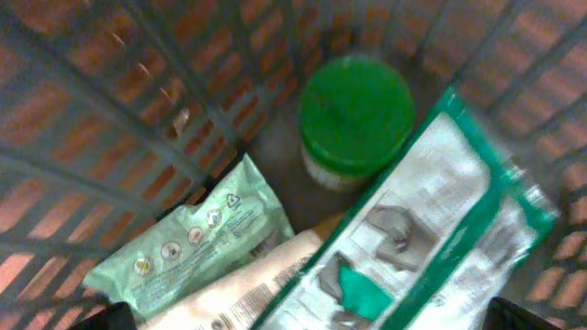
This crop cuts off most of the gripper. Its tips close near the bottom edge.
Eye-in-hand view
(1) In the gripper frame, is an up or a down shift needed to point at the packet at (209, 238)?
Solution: down
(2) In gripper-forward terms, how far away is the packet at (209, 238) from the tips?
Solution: 0.134 m
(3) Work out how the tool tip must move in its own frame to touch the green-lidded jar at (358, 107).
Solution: 0.028 m to the right, 0.027 m up, 0.141 m forward
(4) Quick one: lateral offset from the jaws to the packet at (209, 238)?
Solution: 0.071 m to the left
